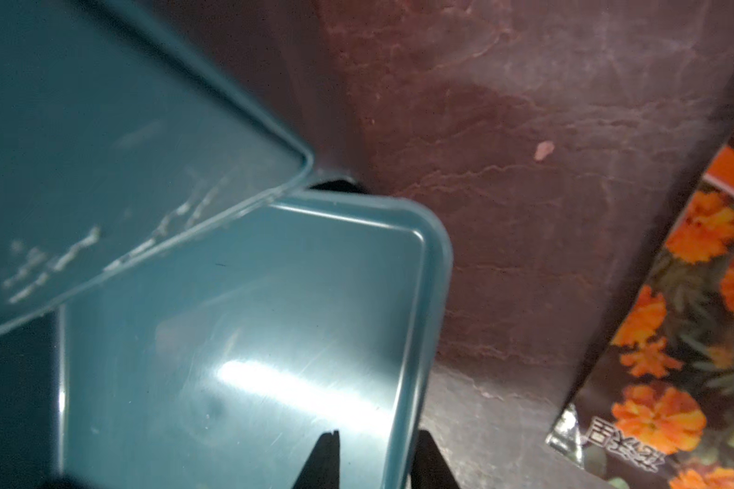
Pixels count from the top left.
<question>am I lined up on the orange bag at (x=726, y=338) to within 50 millimeters
(A) Yes
(B) No</question>
<answer>B</answer>
<question>Along the approach vector, what's the offset from the TCP to the orange bag at (x=726, y=338)?
(A) 47 millimeters
(B) 92 millimeters
(C) 180 millimeters
(D) 24 millimeters</question>
<answer>D</answer>
